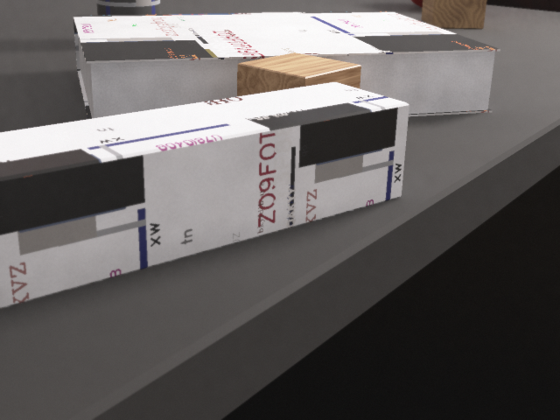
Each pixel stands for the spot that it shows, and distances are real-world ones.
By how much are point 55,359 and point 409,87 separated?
27.1 centimetres

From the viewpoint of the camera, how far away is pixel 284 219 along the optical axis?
0.269 m

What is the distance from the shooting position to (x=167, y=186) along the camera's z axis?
235mm

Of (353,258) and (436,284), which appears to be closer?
(353,258)

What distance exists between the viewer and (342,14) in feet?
1.722

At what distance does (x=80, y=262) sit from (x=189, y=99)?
0.171 meters

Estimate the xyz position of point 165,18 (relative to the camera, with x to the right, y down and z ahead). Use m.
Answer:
(-0.071, -0.119, 0.487)

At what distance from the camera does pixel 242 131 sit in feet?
0.814

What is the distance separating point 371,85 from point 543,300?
0.696 metres

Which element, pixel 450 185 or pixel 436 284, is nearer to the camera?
pixel 450 185

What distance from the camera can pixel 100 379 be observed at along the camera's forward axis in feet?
0.608

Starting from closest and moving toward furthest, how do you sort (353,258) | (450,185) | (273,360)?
(273,360) < (353,258) < (450,185)

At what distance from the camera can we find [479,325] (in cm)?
107.7

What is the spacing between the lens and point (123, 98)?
372mm

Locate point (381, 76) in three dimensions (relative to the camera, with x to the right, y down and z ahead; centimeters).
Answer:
(5.3, -6.9, 40.5)

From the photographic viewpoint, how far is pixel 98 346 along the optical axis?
199 millimetres

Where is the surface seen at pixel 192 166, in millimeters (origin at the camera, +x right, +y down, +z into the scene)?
(-27, -13, 238)

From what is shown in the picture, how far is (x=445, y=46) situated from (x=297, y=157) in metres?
0.190

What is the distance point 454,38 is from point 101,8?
0.876 feet

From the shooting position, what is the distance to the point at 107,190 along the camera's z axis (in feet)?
0.731

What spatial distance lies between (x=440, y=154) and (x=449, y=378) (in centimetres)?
84.1

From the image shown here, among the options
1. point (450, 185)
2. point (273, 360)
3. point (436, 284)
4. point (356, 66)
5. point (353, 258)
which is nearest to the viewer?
point (273, 360)
